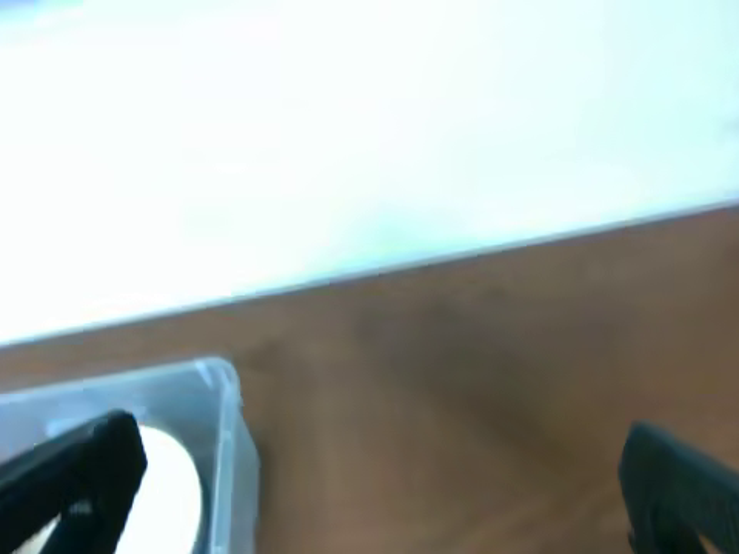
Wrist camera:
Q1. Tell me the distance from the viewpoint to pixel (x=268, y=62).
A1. Approximately 17.8 inches.

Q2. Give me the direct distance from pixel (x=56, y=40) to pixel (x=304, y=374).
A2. I'd say 15.4 inches.

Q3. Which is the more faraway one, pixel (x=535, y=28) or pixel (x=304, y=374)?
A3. The more distant is pixel (x=304, y=374).

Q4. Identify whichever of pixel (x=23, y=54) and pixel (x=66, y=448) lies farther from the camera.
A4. Pixel (x=23, y=54) sits farther back.

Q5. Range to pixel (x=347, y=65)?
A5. Close to 18.3 inches.

